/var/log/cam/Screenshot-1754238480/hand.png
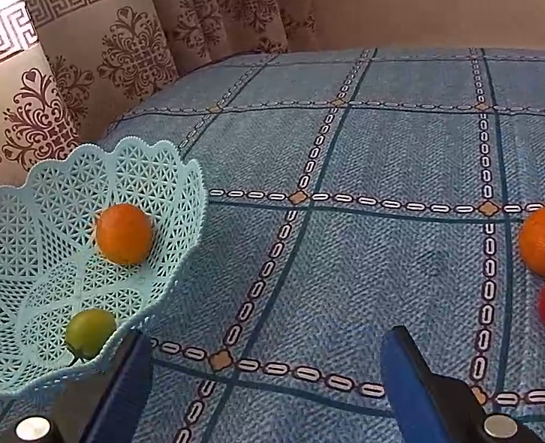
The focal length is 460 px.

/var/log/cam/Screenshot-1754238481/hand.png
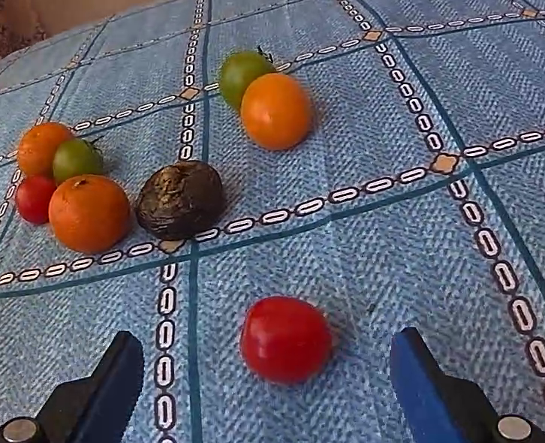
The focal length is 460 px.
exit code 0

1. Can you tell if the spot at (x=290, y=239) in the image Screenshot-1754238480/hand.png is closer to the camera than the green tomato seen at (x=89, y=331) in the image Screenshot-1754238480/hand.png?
No
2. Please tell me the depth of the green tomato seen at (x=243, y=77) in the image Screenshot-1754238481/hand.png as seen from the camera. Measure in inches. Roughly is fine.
10 inches
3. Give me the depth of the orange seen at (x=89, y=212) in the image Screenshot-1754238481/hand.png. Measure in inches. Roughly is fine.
8 inches
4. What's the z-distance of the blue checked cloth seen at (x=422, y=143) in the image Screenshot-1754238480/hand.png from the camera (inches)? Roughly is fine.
13 inches
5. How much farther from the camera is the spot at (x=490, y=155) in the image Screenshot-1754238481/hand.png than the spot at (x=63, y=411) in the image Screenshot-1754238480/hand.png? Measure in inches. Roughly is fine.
4 inches
